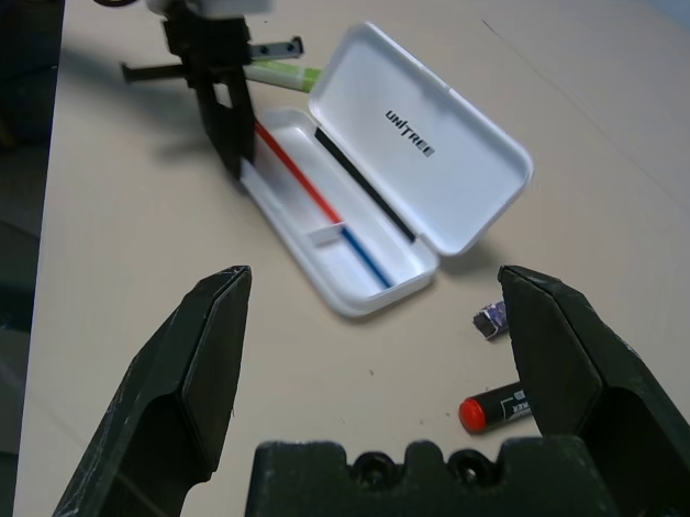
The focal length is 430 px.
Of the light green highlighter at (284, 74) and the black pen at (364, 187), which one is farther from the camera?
the light green highlighter
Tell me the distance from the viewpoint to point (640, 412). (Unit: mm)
73mm
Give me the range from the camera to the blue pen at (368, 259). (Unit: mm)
306mm
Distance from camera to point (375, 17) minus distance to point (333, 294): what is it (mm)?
331mm
